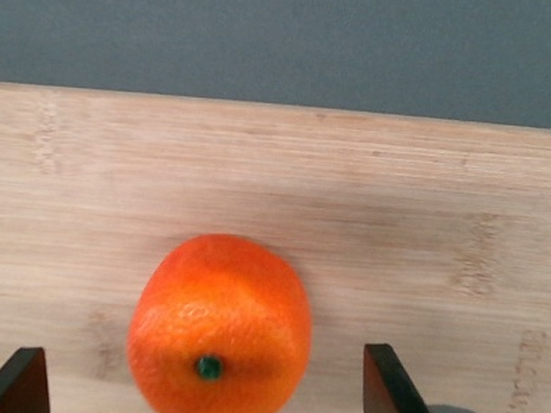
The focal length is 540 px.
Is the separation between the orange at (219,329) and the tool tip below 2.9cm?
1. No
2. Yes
2.
